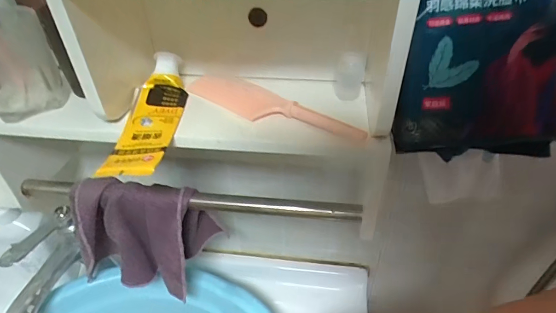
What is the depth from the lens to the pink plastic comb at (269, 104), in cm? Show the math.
Edges: (203, 76), (359, 141)
Physical size across the line of sight ≈ 15.5 cm
Apparent size = √((359 − 203)² + (141 − 76)²) = 169 px
Focal length ≈ 360 px
Depth = focal length × physical size ÷ apparent size = 360 × 15.5 ÷ 169 = 33.0 cm
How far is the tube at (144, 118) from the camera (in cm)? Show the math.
Edges: (176, 54), (113, 176)
Physical size across the line of sight ≈ 12.2 cm
Apparent size = √((176 − 113)² + (176 − 54)²) = 137 px
Depth = focal length × physical size ÷ apparent size = 360 × 12.2 ÷ 137 = 32.1 cm
